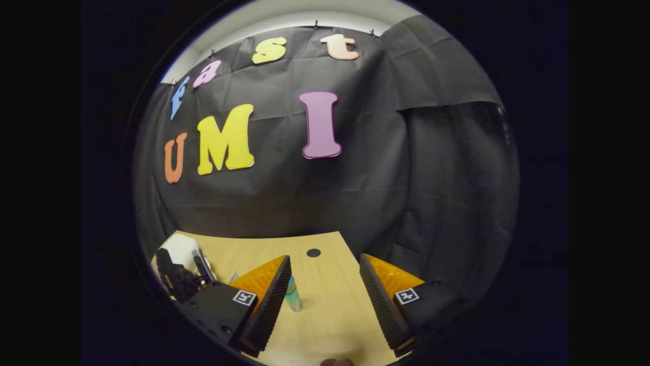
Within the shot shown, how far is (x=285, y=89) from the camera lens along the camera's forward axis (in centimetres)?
58.1

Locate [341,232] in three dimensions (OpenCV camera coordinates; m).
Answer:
(0.093, 0.188, 0.819)

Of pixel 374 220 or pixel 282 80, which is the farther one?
pixel 374 220

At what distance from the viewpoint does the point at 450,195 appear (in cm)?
58.3

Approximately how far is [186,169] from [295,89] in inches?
26.86

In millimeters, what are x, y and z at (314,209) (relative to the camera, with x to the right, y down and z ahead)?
(-38, 53, 763)

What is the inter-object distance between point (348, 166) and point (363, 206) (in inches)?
9.09

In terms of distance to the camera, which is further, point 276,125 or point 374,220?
point 374,220

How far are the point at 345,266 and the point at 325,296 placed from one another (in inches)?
6.60

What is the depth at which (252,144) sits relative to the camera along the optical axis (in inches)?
24.82

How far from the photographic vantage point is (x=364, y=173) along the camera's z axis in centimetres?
75.6

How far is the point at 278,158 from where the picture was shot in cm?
66.4

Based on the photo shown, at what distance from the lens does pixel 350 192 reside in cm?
76.6

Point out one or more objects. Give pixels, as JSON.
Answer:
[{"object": "bottle", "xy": [293, 296]}, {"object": "suitcase", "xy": [180, 249]}]

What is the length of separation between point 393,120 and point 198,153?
3.272ft

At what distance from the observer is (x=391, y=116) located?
70.0cm

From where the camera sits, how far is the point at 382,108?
2.244ft
